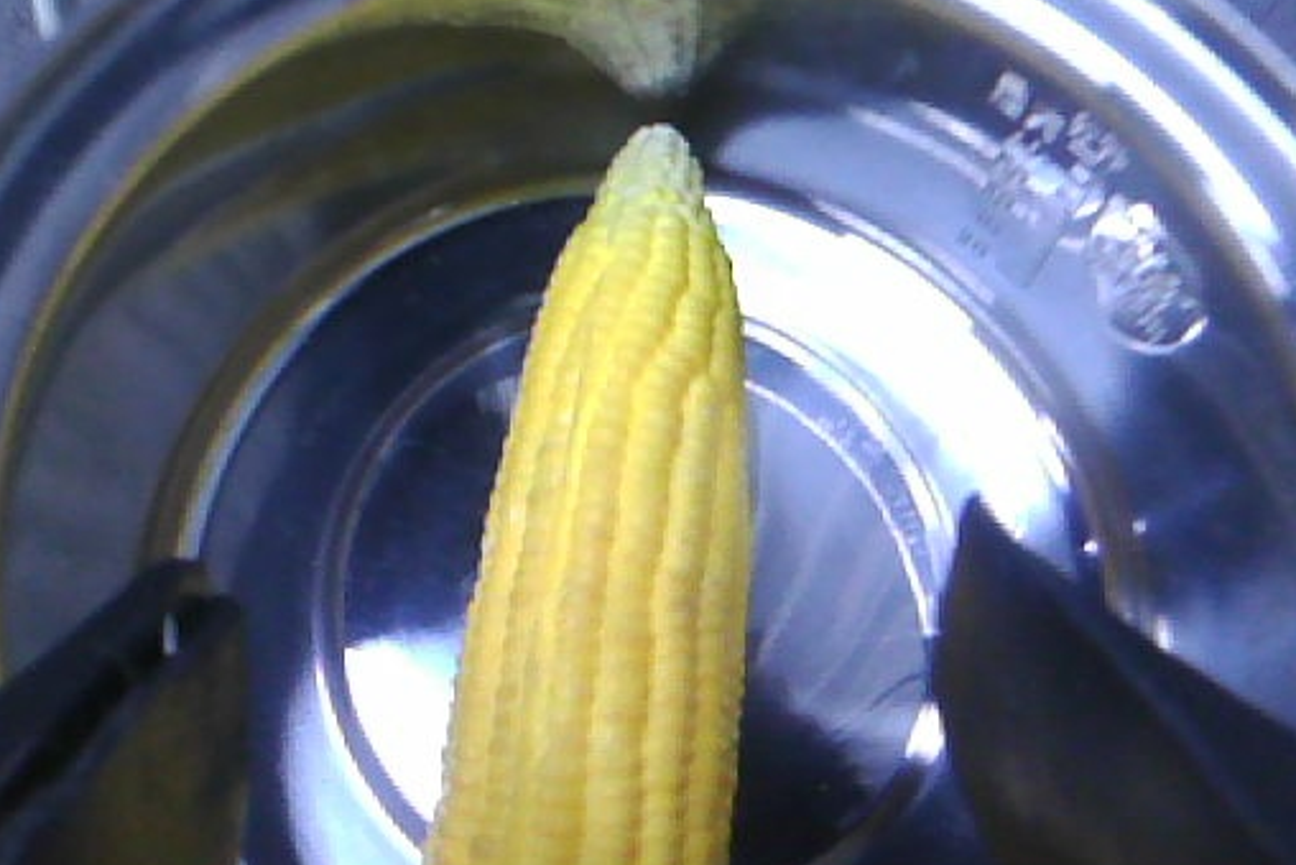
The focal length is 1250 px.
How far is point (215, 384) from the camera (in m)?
0.244
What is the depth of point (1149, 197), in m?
0.217
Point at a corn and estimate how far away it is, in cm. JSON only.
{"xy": [598, 690], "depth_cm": 20.1}
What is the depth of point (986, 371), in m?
0.260
